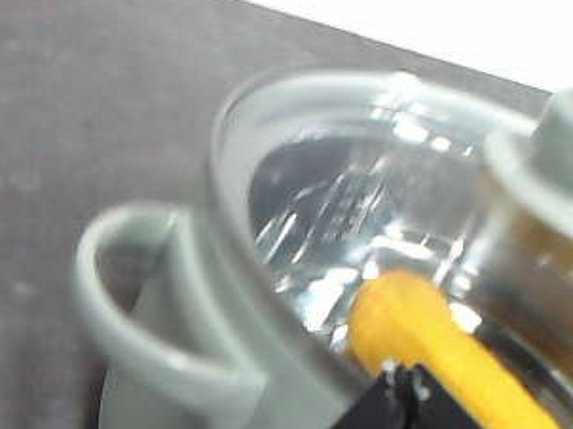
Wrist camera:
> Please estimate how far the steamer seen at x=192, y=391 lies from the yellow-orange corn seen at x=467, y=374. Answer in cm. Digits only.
13.5
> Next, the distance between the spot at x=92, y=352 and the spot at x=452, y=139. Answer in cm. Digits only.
18.0
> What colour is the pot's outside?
The outside of the pot is pale grey-green.
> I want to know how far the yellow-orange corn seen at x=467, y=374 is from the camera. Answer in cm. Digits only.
31.8
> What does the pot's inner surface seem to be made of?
Shiny metal
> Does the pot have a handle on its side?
Yes, there is a looped handle on its side.
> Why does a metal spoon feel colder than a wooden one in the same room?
Metal conducts heat away from your hand faster than wood does.
